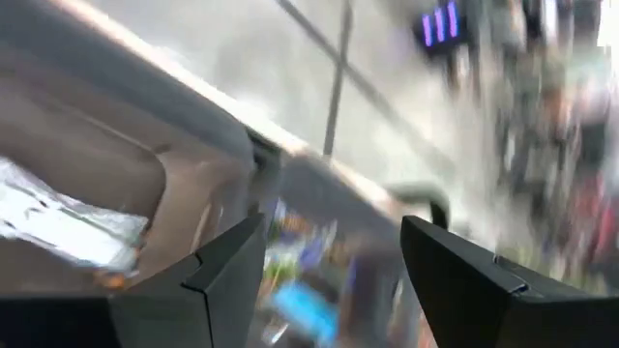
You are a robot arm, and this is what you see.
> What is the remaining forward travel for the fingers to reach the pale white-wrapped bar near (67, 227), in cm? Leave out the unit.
5.8
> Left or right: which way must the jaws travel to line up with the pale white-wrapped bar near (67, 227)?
left
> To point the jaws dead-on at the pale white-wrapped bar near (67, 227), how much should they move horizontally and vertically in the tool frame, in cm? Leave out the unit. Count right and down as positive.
-14.9, 3.2
